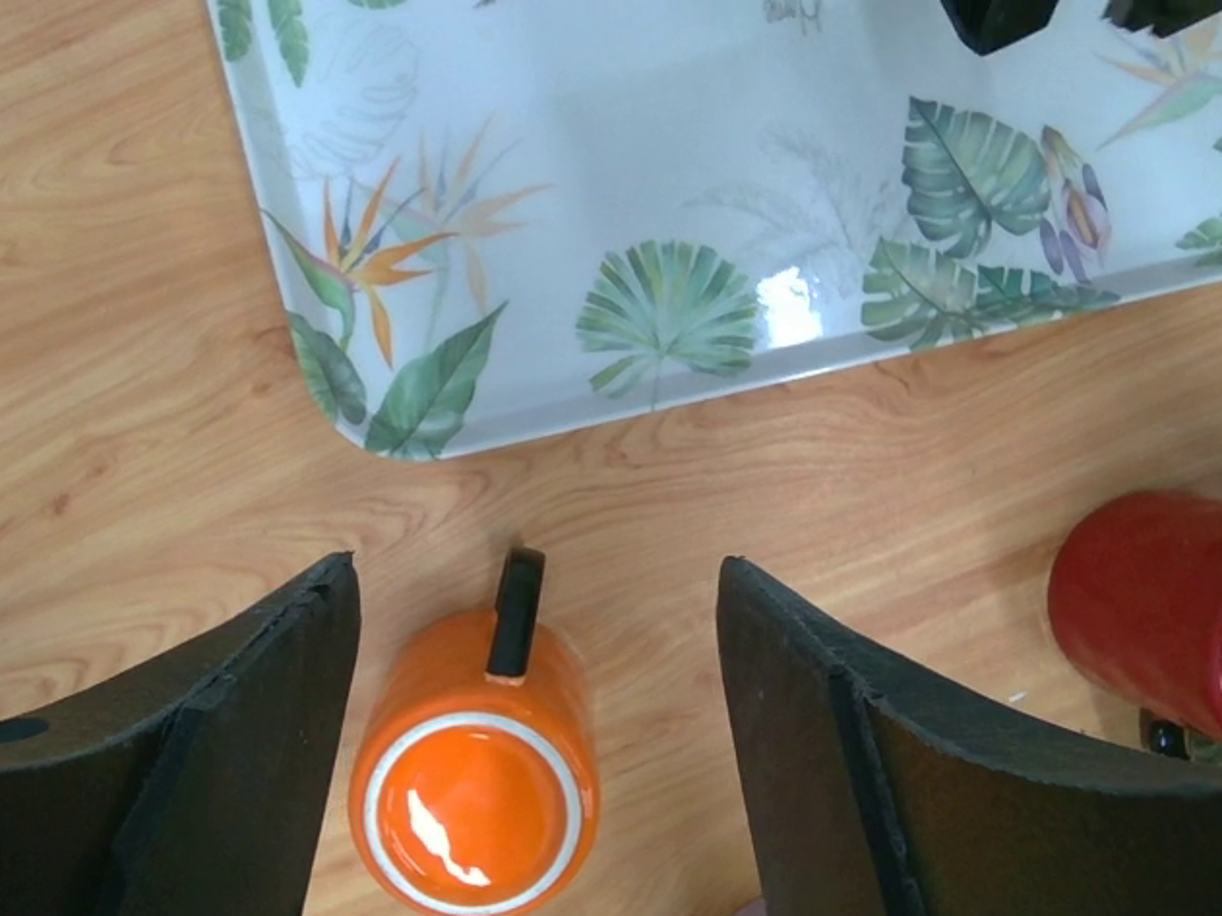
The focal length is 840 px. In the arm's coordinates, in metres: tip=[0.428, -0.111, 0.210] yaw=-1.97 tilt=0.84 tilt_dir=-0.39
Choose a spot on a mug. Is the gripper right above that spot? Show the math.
Mug: at (475, 775)
Going straight down, the gripper lands at: (539, 490)
Gap right in the image ≈ -0.018 m
Gap up in the image ≈ -0.086 m
Image right, in the arm's axes = (cos(yaw), sin(yaw)) = (cos(-1.97), sin(-1.97)) = (-0.389, -0.921)
Image up, in the arm's axes = (-sin(yaw), cos(yaw)) = (0.921, -0.389)
Move = gap right × image right + gap up × image up = -0.018 × (-0.389, -0.921) + (-0.086) × (0.921, -0.389) = (-0.072, 0.050) m
Goal = tip + move = (0.428, -0.111) + (-0.072, 0.050) = (0.356, -0.061) m
Distance to move = √((-0.072)² + 0.050²) = 0.088 m
Lined up (within 0.02 m)? 0.088 ≥ 0.02, so no
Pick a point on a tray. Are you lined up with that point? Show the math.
Tray: at (628, 208)
Going straight down, the gripper lands at: (539, 490)
Gap right in the image ≈ 0.033 m
Gap up in the image ≈ 0.112 m
Image right, in the arm's axes = (cos(yaw), sin(yaw)) = (cos(-1.97), sin(-1.97)) = (-0.389, -0.921)
Image up, in the arm's axes = (-sin(yaw), cos(yaw)) = (0.921, -0.389)
Move = gap right × image right + gap up × image up = 0.033 × (-0.389, -0.921) + 0.112 × (0.921, -0.389) = (0.090, -0.074) m
Goal = tip + move = (0.428, -0.111) + (0.090, -0.074) = (0.518, -0.185) m
Distance to move = √(0.090² + (-0.074)²) = 0.117 m
Lined up (within 0.02 m)? 0.117 ≥ 0.02, so no
